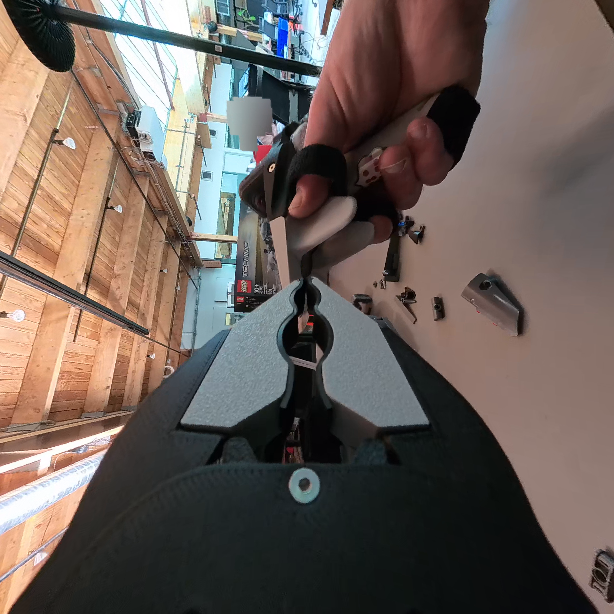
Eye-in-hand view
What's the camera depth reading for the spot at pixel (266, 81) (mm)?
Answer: Approx. 2102 mm.
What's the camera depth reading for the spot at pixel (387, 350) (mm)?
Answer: Approx. 86 mm.
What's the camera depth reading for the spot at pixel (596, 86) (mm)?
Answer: Approx. 156 mm.
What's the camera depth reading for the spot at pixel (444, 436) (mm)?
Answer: Approx. 61 mm.
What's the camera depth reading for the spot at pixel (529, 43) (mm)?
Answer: Approx. 197 mm.
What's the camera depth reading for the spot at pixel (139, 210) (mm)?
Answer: Approx. 4995 mm.
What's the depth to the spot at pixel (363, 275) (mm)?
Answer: Approx. 486 mm.
